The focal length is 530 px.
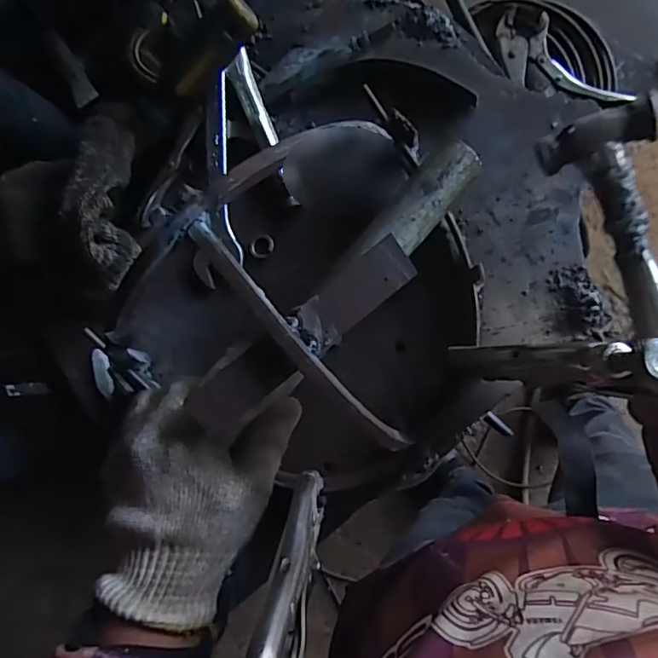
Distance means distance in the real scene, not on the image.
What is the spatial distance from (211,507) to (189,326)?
0.164 metres

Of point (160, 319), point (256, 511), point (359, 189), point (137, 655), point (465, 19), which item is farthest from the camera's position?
point (465, 19)

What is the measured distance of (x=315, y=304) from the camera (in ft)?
0.935

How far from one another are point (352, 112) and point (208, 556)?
1.050 feet

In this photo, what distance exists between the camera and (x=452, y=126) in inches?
14.95

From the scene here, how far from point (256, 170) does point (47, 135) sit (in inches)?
9.47

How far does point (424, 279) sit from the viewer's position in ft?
1.213

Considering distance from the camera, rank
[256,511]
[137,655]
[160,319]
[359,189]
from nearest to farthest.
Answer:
[137,655] < [256,511] < [359,189] < [160,319]

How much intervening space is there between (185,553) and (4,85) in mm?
343

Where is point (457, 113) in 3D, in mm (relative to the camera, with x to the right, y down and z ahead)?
(90, -152, 375)

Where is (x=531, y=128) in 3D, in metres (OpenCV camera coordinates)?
(0.138, -0.137, 0.363)

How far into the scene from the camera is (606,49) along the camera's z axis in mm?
659

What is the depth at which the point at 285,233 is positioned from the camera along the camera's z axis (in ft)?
1.301

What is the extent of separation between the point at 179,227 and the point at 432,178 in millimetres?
153

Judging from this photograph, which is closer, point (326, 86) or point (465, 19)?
point (326, 86)

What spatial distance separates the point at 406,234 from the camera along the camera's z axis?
1.070ft

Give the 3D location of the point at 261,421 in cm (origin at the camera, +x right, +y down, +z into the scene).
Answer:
(-4.4, 6.0, 34.3)

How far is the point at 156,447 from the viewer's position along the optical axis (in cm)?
30.4

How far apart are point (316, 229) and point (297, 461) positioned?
167 millimetres

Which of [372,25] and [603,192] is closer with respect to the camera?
[603,192]

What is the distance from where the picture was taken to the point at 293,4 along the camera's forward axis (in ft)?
1.433

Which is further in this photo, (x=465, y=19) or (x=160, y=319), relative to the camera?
(x=465, y=19)

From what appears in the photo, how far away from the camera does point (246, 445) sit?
33.4 centimetres
